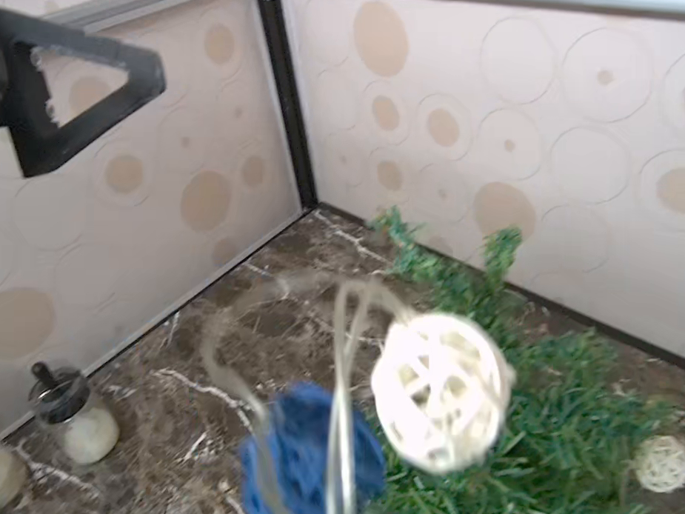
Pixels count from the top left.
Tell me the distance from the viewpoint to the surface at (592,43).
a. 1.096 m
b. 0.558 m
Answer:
b
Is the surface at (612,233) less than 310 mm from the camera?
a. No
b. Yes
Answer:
a
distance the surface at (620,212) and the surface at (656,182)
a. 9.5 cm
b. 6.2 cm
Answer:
b
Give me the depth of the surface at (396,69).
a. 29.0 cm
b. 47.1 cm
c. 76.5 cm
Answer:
c
